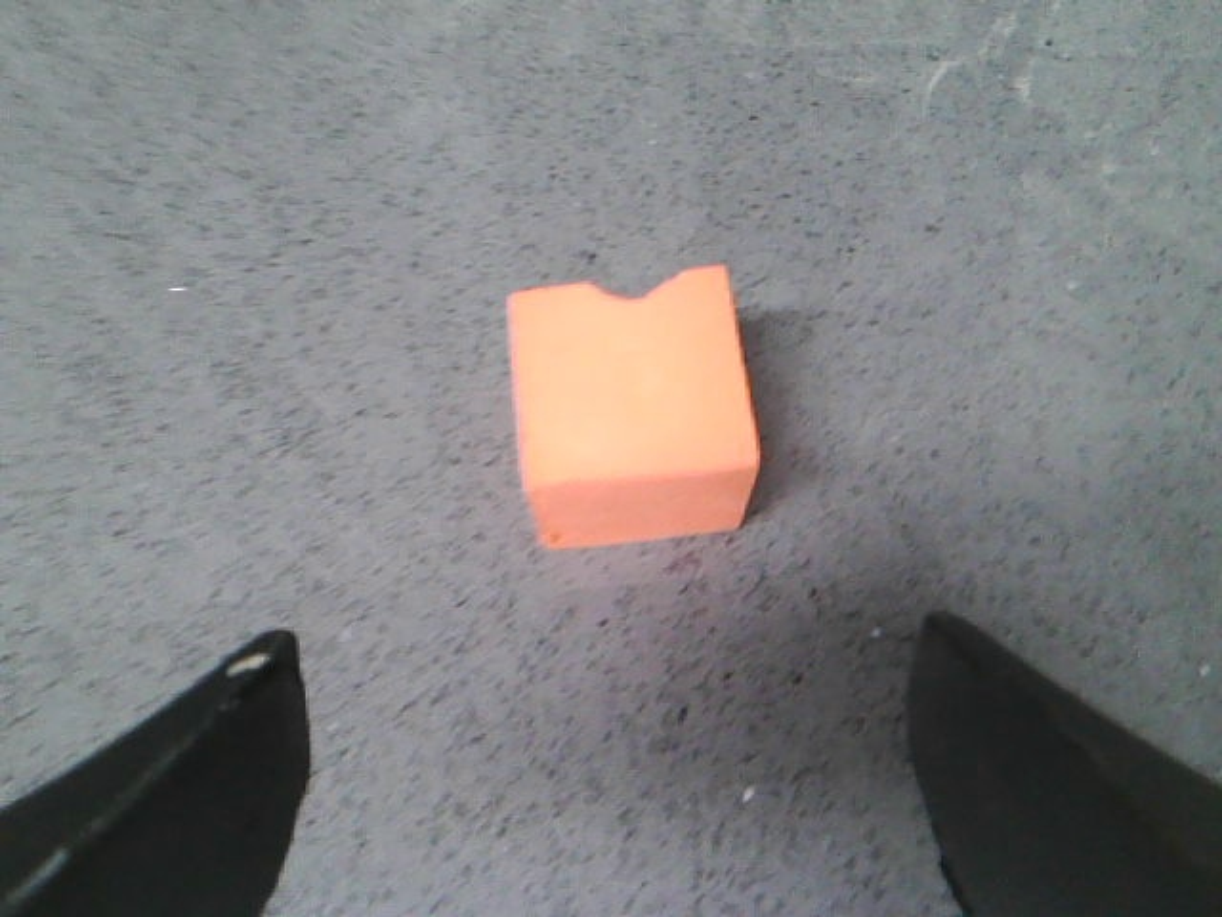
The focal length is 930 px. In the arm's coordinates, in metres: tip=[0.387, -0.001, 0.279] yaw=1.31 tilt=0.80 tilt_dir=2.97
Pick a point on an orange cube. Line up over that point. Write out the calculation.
Orange cube: pixel (638, 440)
Spot straight below the gripper: (678, 791)
Error right in the picture ≈ -0.003 m
Error up in the picture ≈ 0.079 m
Picture right, in the arm's axes = (cos(yaw), sin(yaw)) = (cos(1.31), sin(1.31)) = (0.258, 0.966)
Picture up, in the arm's axes = (-sin(yaw), cos(yaw)) = (-0.966, 0.258)
Move = error right × picture right + error up × picture up = -0.003 × (0.258, 0.966) + 0.079 × (-0.966, 0.258) = (-0.077, 0.017) m
New position = tip + move = (0.387, -0.001) + (-0.077, 0.017) = (0.310, 0.016) m
Length of the move = √((-0.077)² + 0.017²) = 0.079 m
Lined up to begin with (within 0.02 m)? 0.079 ≥ 0.02, so no
